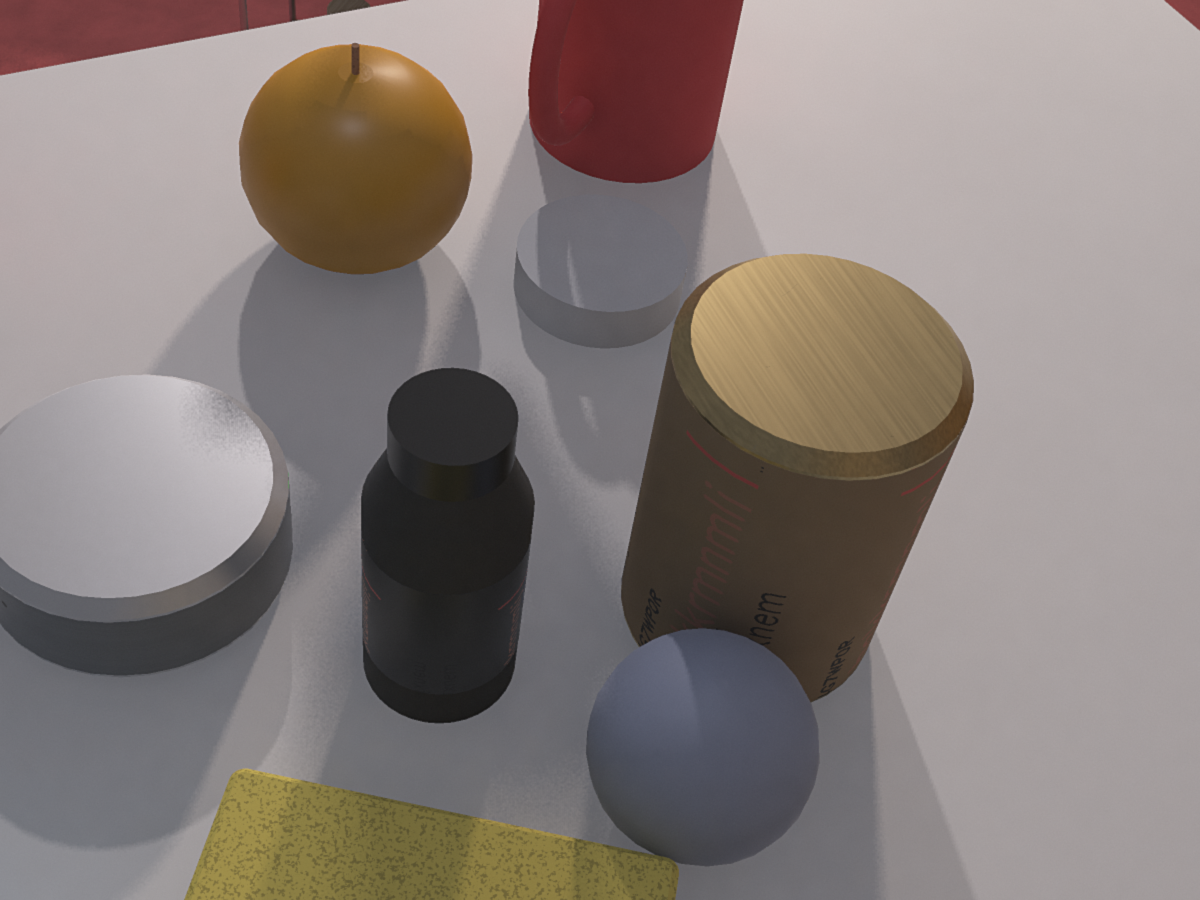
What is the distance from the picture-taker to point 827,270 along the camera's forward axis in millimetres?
387

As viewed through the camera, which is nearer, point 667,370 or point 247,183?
point 667,370

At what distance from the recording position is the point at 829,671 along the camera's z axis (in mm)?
419

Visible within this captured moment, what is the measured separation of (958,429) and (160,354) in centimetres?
26.1

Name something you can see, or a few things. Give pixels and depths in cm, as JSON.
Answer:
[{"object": "bottle", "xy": [445, 548], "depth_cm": 36.1}, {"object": "ball", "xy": [703, 747], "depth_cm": 35.9}]

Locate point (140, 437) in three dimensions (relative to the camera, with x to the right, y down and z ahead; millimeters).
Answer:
(-126, -3, 424)

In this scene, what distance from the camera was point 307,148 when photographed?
1.554 feet

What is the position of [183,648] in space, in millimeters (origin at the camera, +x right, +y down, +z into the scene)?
(-110, 53, 408)

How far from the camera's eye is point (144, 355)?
0.491m

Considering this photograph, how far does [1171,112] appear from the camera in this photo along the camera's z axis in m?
0.640

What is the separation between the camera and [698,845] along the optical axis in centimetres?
36.6

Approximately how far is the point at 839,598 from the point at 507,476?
0.301 feet

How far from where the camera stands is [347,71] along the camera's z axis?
48.3cm

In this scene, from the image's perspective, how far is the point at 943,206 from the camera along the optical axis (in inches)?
22.98

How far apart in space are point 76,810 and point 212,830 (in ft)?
0.157

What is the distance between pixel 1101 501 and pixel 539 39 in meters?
0.234

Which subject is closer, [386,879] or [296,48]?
[386,879]

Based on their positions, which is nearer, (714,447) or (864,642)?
(714,447)
